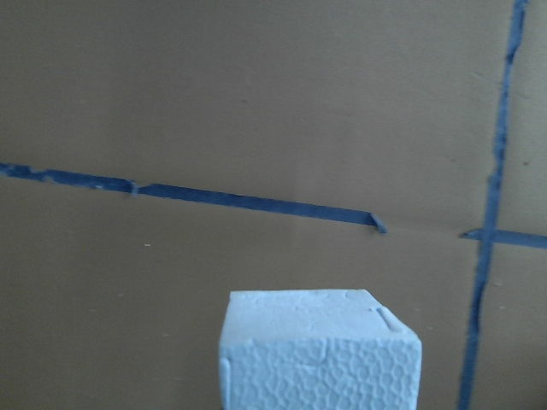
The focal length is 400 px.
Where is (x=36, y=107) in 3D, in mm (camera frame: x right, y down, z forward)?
(-178, -72, 295)

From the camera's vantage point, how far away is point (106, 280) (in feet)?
0.986

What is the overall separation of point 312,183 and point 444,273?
0.399 feet

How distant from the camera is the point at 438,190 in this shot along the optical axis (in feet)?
0.973

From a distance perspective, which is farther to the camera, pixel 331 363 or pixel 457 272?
pixel 457 272

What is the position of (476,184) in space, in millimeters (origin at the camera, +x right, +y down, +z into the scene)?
(151, -14, 296)

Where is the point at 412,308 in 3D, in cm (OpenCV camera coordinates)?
(10.5, 8.0, 30.0)

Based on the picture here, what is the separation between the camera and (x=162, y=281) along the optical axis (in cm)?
30.0

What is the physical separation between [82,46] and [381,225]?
260 millimetres

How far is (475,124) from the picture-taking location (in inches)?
11.60

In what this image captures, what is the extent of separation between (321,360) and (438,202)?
21.1cm

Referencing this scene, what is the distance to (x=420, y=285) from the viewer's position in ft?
0.982

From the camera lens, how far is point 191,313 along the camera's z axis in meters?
0.301

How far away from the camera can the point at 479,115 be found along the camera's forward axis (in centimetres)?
29.4

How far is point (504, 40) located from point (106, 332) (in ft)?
1.219

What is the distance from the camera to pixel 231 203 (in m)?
0.298

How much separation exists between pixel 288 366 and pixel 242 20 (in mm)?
253

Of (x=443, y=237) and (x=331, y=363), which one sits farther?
(x=443, y=237)

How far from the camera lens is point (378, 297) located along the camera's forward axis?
30.0 cm

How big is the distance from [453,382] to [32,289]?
330 mm
